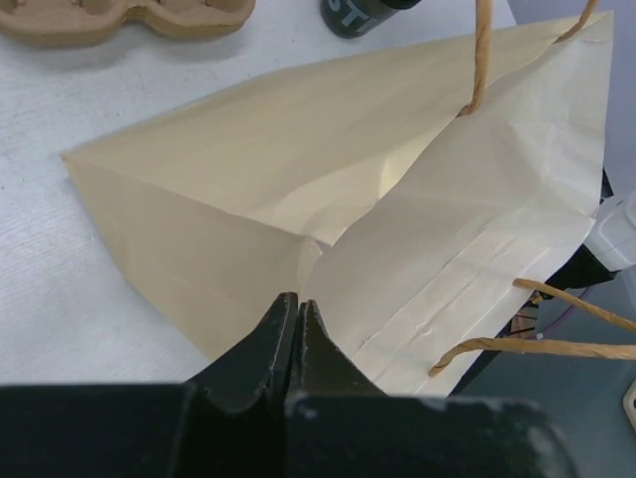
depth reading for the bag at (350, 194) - 5.8 in
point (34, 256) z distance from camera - 13.2 in
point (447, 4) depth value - 23.8 in
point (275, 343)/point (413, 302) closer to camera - point (275, 343)
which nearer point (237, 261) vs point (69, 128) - point (237, 261)
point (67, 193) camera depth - 13.8 in
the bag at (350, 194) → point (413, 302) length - 7.0 in
